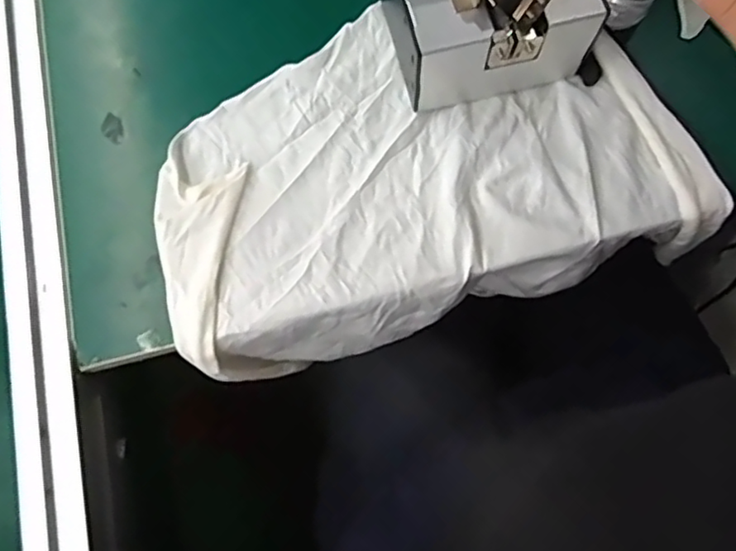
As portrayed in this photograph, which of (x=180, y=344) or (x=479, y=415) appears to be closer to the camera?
(x=180, y=344)

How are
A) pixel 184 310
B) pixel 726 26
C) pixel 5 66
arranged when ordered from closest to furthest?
pixel 726 26
pixel 184 310
pixel 5 66

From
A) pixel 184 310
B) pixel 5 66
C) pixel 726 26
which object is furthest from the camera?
pixel 5 66

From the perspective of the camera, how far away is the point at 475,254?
16.40 inches

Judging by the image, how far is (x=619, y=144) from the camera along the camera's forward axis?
0.426 metres

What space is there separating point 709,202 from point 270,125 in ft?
1.043

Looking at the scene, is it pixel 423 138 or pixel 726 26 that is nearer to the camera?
pixel 726 26

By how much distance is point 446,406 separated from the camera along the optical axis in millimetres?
534

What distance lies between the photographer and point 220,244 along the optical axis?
1.386 feet

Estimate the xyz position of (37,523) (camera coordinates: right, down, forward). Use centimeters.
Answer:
(-20.3, 15.0, 39.5)

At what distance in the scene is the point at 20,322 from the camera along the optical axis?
1.385 feet

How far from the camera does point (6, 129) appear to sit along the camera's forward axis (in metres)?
0.453

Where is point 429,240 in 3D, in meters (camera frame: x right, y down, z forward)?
(0.043, -0.026, 0.422)

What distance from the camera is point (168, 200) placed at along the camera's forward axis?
0.425 meters

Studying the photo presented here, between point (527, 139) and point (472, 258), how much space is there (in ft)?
0.322

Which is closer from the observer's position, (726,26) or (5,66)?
(726,26)

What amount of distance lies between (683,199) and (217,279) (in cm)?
32.7

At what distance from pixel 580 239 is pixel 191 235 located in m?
0.269

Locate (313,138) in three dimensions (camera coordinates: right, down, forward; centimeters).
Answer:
(-4.0, -10.2, 44.0)

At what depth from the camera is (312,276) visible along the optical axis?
419mm

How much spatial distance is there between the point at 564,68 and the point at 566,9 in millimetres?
67

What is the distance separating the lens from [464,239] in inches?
16.45

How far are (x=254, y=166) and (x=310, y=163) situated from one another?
4.1 cm
